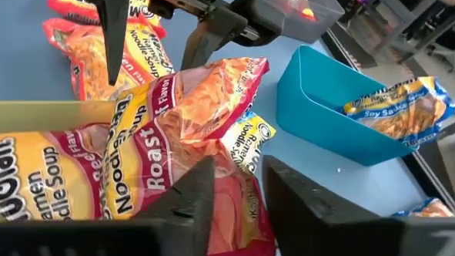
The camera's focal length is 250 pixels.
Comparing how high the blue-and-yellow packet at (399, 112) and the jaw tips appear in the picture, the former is higher.
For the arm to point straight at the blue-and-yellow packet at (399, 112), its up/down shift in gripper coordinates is 4.5 cm down.
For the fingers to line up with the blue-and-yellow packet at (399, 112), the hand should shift 22.8 cm right.
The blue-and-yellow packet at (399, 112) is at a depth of 33.7 cm.
